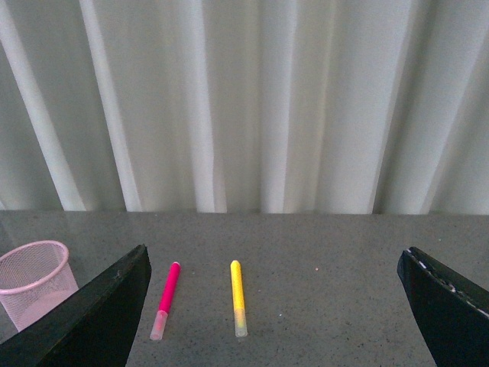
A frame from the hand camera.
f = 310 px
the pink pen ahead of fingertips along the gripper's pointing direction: 21.2cm
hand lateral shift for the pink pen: left: 12.1cm
